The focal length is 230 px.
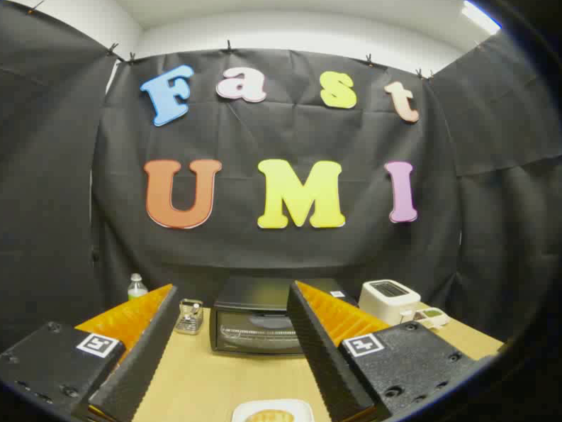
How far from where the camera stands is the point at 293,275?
804 mm

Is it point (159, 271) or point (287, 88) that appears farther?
point (287, 88)

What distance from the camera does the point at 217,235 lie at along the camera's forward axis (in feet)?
2.59

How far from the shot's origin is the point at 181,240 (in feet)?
2.49

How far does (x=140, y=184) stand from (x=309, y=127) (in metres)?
0.74

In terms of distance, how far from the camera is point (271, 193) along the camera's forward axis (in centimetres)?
84.6

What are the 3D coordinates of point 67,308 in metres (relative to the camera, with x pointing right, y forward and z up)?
(-0.719, 0.454, -0.436)

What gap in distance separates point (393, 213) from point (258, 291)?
67.0 centimetres

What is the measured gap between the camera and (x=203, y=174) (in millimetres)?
807

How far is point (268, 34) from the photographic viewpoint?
0.95 m

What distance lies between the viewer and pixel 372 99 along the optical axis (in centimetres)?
97.0

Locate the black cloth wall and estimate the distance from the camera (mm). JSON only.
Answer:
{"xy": [272, 243], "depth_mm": 818}

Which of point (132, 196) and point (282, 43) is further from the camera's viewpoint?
point (282, 43)

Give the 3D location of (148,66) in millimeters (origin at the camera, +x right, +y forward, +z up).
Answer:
(-629, 776, 850)

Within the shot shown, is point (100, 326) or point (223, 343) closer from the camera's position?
point (100, 326)

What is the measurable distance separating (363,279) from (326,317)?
851 millimetres

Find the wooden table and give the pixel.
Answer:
[201,385]

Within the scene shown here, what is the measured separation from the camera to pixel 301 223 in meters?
0.84

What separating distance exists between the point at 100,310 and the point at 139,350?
0.96 meters
